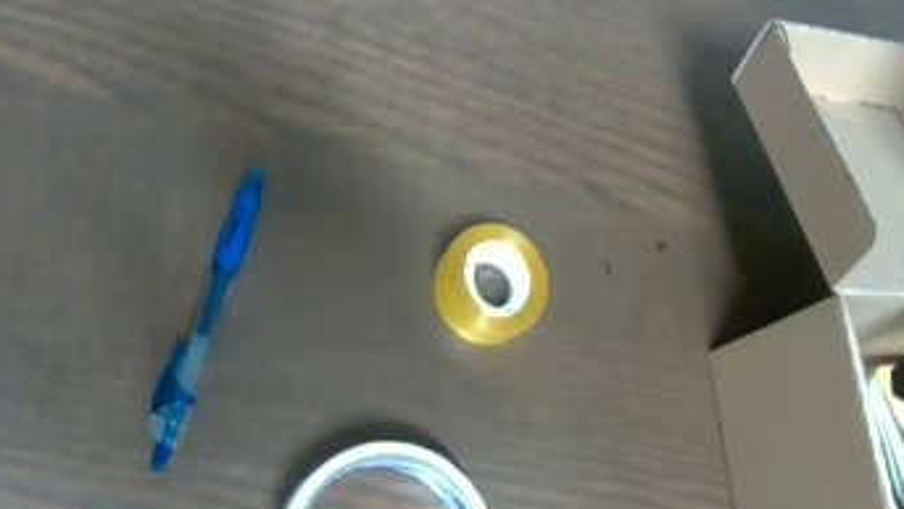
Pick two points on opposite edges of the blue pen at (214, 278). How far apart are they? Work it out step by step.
Actual span ≈ 13.8 cm
Endpoints: (153, 461), (252, 168)
Apparent span = √((252 − 153)² + (461 − 168)²) = 309 px
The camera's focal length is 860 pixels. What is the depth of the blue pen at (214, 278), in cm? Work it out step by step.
Depth = focal length × actual span / apparent span = 860 × 13.8 / 309 = 38.4 cm
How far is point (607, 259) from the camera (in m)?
0.46
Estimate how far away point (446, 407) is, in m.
0.40
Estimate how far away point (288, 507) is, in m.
0.34
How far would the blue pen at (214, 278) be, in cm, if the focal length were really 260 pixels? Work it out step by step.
Depth = focal length × actual span / apparent span = 260 × 13.8 / 309 = 11.6 cm
